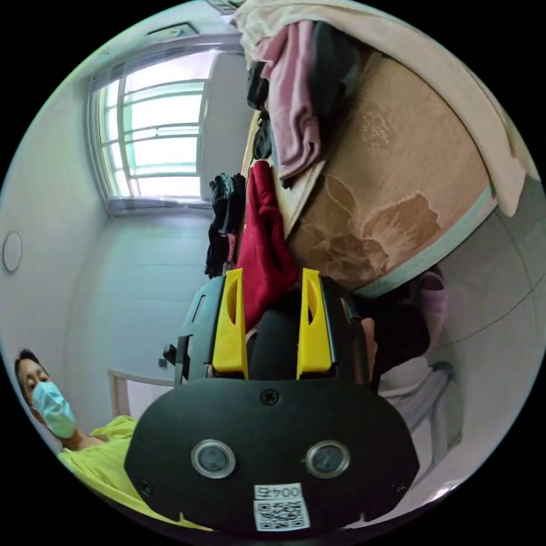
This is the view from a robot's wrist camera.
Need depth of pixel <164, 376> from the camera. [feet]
approximately 4.8 feet
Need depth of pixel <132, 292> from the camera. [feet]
approximately 5.8 feet
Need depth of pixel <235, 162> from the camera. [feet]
approximately 6.7 feet
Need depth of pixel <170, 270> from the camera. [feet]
approximately 7.0 feet
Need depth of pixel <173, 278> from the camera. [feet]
approximately 6.9 feet
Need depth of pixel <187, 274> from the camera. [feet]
approximately 7.3 feet
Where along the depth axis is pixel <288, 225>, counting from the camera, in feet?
approximately 0.8 feet
